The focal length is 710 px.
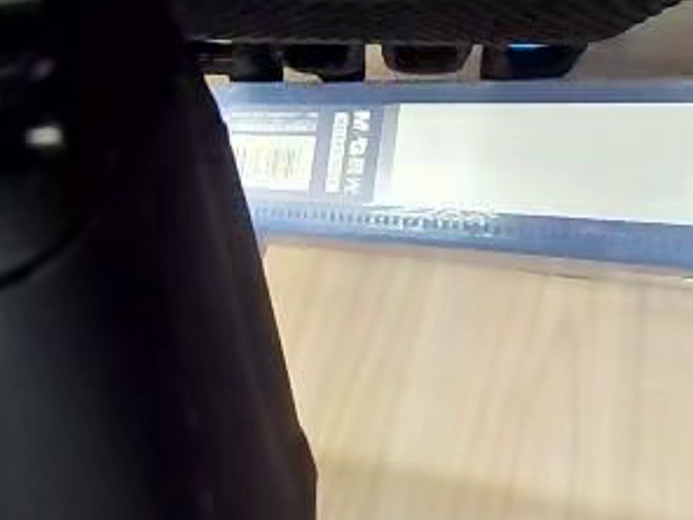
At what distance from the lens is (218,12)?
2.84 inches

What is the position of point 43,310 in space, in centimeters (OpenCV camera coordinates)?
(-2.1, 0.3, 4.8)

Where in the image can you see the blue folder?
[682,174]

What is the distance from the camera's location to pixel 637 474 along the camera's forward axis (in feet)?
0.54

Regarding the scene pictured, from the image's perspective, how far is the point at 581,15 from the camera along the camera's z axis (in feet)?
0.25

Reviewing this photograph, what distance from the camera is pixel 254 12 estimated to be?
7.3 cm

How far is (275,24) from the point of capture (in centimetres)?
7.8

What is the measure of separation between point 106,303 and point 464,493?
138mm

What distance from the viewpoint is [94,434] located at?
0.05 metres

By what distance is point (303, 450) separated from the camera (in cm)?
8.8

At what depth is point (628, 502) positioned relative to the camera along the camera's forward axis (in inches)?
6.40

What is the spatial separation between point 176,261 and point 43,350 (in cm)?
1.2

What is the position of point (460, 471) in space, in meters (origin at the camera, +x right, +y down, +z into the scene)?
(0.027, 0.050, 0.172)

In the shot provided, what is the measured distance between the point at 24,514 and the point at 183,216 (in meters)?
0.03
